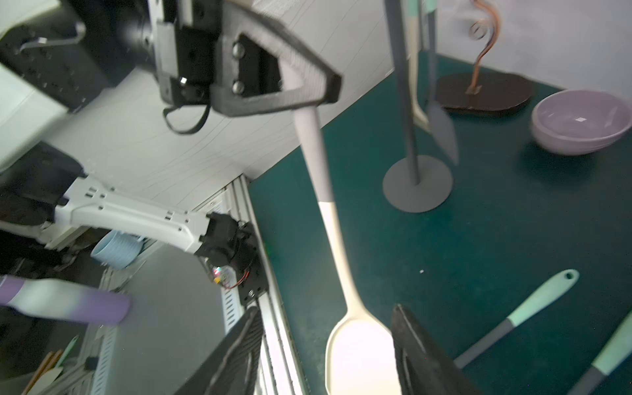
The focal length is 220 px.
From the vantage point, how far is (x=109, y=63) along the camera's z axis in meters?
0.186

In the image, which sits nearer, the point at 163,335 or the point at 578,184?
the point at 578,184

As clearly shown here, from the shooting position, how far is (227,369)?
7.2cm

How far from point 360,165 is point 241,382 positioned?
53.6 centimetres

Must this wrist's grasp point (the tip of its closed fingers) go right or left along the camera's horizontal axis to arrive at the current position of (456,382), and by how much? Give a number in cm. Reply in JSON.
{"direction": "right", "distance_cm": 3.6}

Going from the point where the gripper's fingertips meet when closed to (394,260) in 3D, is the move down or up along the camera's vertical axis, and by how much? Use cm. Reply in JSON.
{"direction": "down", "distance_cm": 7.1}

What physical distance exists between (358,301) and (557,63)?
0.640 meters

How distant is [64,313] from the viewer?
524 millimetres

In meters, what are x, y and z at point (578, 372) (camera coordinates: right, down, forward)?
(0.309, 0.205, 0.268)

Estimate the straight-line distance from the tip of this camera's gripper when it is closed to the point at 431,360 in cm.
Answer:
4.3

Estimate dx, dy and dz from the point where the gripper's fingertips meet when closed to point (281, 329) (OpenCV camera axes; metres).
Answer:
(-0.081, 0.196, 0.333)

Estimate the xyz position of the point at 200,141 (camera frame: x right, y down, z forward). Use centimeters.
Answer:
(-35.2, -13.7, 63.4)

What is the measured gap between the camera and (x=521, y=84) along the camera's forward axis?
1.678 feet

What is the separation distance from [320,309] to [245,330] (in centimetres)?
37.5

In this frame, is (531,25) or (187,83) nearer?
(187,83)

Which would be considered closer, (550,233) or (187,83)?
(187,83)

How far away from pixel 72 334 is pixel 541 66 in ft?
4.603

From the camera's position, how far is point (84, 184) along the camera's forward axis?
32.1 centimetres

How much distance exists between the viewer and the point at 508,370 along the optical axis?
29.0 cm

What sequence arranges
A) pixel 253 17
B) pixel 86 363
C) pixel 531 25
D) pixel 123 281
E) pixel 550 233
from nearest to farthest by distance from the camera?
pixel 253 17 → pixel 550 233 → pixel 531 25 → pixel 86 363 → pixel 123 281

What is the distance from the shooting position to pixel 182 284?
1.964ft

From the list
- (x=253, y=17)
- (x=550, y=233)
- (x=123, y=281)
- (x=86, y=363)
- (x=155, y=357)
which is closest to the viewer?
(x=253, y=17)

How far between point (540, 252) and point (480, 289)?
0.107m

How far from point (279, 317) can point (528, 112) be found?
666 mm

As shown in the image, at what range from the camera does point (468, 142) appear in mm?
503

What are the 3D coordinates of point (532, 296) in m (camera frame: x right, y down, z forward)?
(0.300, 0.141, 0.319)

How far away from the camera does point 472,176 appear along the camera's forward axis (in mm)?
453
